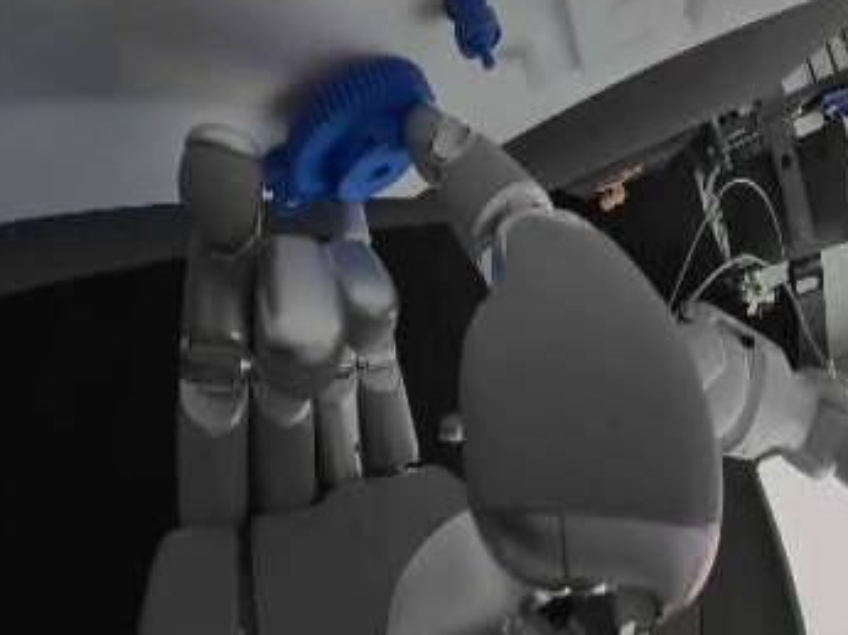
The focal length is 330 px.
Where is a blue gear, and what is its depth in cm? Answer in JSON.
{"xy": [347, 146], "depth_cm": 11.0}
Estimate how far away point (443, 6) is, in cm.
8.9
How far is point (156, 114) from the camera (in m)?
0.077
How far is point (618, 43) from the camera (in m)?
0.128
